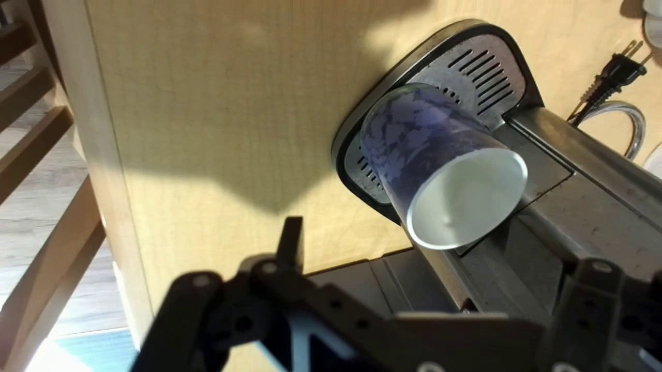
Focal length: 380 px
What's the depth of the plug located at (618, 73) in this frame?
13.4 in.

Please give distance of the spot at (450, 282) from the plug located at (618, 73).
9.7 in.

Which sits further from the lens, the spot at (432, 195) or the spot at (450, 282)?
The spot at (450, 282).

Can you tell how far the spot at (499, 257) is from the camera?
10.6 in.

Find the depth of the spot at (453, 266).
11.0 in.

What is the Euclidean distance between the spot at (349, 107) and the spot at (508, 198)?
5.2 in.

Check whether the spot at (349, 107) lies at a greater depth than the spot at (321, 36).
Yes.

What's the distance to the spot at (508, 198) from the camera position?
9.6 in.

